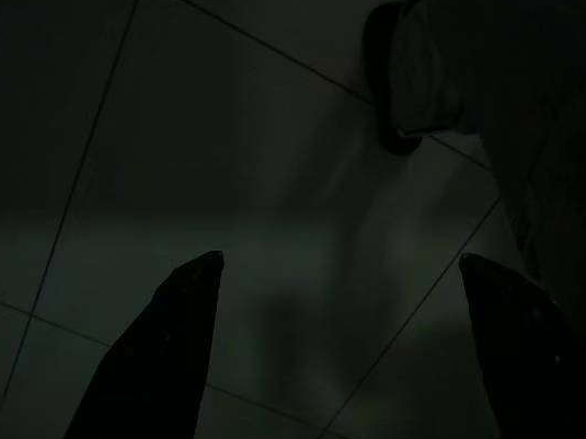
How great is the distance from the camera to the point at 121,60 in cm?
52.7

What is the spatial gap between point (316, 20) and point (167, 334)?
516mm

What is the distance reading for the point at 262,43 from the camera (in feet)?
1.725

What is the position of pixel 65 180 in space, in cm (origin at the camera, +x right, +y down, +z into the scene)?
(-30.0, -5.2, 58.7)

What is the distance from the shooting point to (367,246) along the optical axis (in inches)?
24.50

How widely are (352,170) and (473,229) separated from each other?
201 mm

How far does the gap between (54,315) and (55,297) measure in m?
0.033

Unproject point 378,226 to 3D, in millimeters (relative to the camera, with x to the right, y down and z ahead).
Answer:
(120, 9, 611)

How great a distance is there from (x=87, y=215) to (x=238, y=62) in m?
0.294

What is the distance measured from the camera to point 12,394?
0.718 m

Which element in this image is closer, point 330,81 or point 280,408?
point 330,81

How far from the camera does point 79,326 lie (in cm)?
67.7

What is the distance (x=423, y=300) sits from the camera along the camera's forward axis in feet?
2.176

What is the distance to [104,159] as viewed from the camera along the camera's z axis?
57.4cm

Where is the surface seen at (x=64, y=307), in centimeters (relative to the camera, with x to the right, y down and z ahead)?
(-34.1, 13.1, 66.5)

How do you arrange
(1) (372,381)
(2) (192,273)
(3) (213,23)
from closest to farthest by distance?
(2) (192,273) → (3) (213,23) → (1) (372,381)

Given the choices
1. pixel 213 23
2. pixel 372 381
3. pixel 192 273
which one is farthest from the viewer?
pixel 372 381

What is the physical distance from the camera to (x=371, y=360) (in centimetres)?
70.8

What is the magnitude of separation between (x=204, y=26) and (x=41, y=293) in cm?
45.2

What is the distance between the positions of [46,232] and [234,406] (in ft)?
1.319

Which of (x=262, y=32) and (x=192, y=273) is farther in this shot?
(x=262, y=32)

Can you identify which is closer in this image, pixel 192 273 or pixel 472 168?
pixel 192 273

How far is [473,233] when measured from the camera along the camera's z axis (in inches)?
24.44
